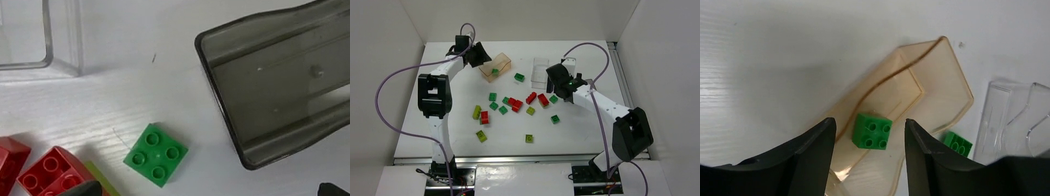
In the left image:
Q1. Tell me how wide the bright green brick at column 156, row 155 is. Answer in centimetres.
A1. around 3.1 centimetres

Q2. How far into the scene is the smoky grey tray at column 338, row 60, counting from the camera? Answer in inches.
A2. around 10.7 inches

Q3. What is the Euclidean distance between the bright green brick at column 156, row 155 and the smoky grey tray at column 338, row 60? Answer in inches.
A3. around 5.8 inches

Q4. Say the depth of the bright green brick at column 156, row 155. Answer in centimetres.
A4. around 24.7 centimetres

